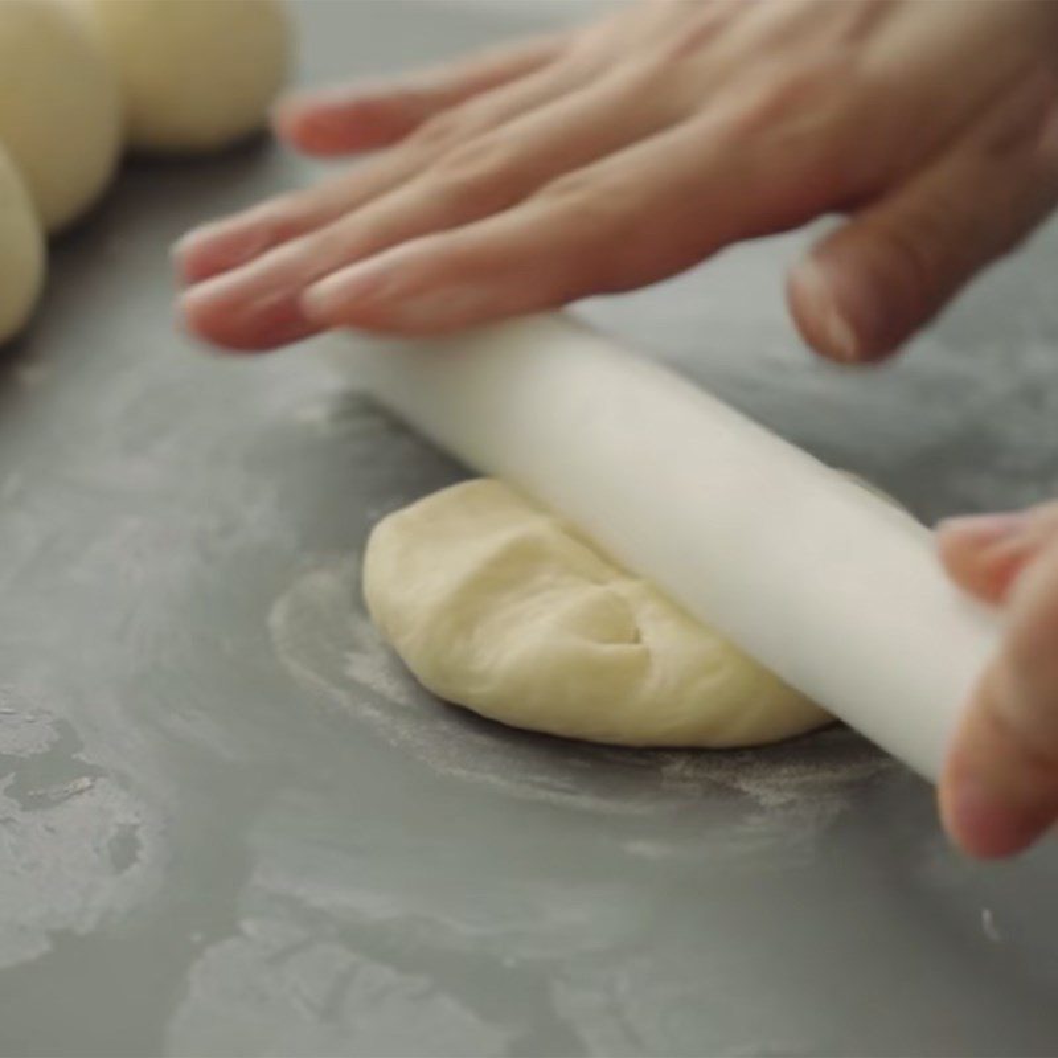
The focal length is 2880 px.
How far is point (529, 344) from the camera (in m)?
0.509
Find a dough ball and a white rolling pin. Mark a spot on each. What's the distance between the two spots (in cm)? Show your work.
Dough ball: pixel (558, 630), depth ≈ 46.7 cm
White rolling pin: pixel (709, 517), depth ≈ 46.3 cm
Difference in the image plane ≈ 3.0 cm
Depth difference = 46.7 - 46.3 = 0.4 cm
Total distance = sqrt(difference in the image plane^2 + depth difference^2) = sqrt(3.0^2 + 0.4^2) = 3.0 cm
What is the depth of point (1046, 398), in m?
0.558
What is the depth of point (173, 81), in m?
0.643
